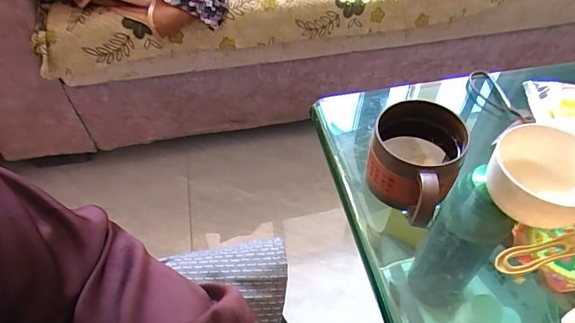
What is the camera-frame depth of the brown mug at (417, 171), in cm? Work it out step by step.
Opposite edges: (439, 103), (388, 206)
Real size across the line of sight ≈ 11.9 cm
Size in the image = √((439 - 388)² + (206 - 103)²) = 115 px
Focal length ≈ 420 px
Distance from the camera = focal length · real size / size in the image = 420 · 11.9 / 115 = 43.5 cm
